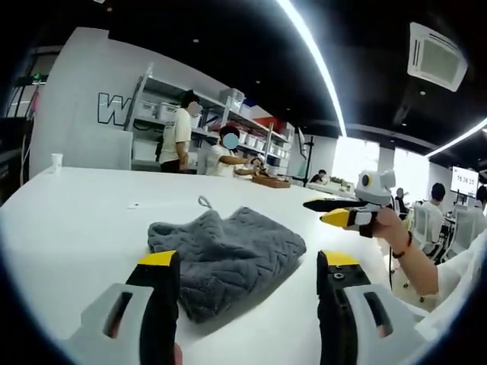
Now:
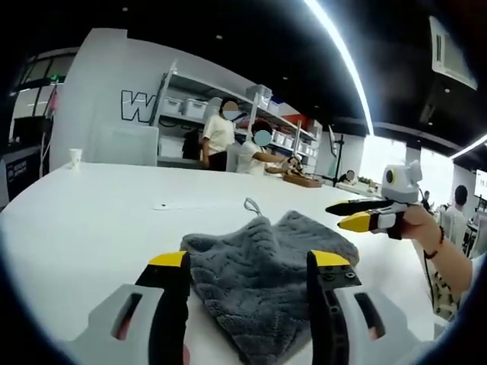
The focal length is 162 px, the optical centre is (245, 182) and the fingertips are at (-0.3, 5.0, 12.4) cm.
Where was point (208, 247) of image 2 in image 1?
[167, 232]
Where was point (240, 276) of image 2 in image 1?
[189, 253]
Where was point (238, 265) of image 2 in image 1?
[189, 245]
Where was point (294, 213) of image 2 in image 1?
[244, 209]
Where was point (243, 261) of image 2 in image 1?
[193, 243]
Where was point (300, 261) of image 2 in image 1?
[238, 243]
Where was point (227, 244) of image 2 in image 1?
[182, 231]
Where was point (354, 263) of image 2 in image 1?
[301, 251]
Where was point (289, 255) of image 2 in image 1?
[231, 239]
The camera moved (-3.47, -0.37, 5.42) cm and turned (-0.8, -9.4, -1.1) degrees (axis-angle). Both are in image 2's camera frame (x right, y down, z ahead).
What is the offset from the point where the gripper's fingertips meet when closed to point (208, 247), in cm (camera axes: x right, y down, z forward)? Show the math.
Same point in image 1: (167, 232)
Lens distortion: too large to triangulate
Estimated depth ≈ 15.9 cm
Right of the camera ≈ -4.0 cm
Down from the camera ≈ 6.9 cm
Offset = (right, down, depth) − fingertips = (-4.0, 6.9, 15.9) − (-0.3, 5.0, 12.4) = (-3.7, 1.9, 3.5) cm
Is that point where the fingertips would close? no
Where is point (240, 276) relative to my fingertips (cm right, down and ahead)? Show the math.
Same point in image 1: (189, 253)
Lens distortion: too large to triangulate
Estimated depth ≈ 13.0 cm
Right of the camera ≈ -0.5 cm
Down from the camera ≈ 8.6 cm
Offset = (right, down, depth) − fingertips = (-0.5, 8.6, 13.0) − (-0.3, 5.0, 12.4) = (-0.2, 3.6, 0.6) cm
Is that point where the fingertips would close? no
